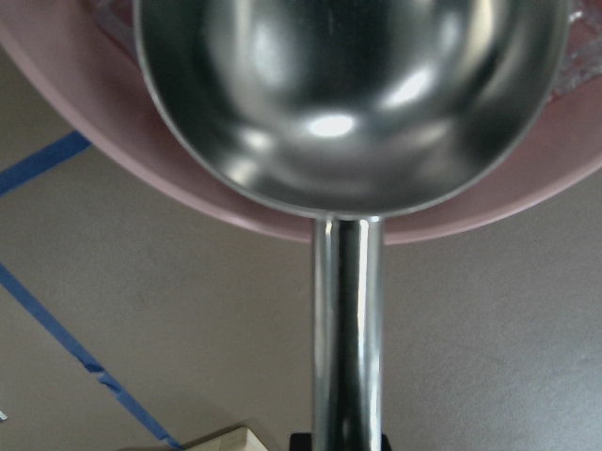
Q1. So how far away from us is the surface at <472, 241> in this picture? Roughly is fine. Reply in plain English.
A1. Its depth is about 10 in.

Q2. So how far away from us is the surface at <283, 379> in this picture? Roughly is fine. Reply in plain English.
A2. Its depth is about 11 in.

Q3. So how far away from us is the surface at <141, 321> in this picture? Roughly is fine. Reply in plain English.
A3. Its depth is about 10 in.

Q4. So how far away from us is the surface at <246, 178> in this picture? Roughly is fine. Reply in plain English.
A4. Its depth is about 4 in.

Q5. So how far away from us is the surface at <440, 430> in this picture? Roughly is fine. Reply in plain English.
A5. Its depth is about 12 in.

Q6. So how far away from us is the surface at <175, 246> in this picture? Roughly is fine. Reply in plain English.
A6. Its depth is about 9 in.

Q7. How far off is the surface at <439, 129> from whoever took this picture? Roughly is fine. Reply in plain English.
A7. Approximately 5 in.

Q8. Could you work out the distance between the surface at <472, 241> and the surface at <439, 129>? Roughly is fine. Reply in plain English.
A8. Estimated: 6 in.

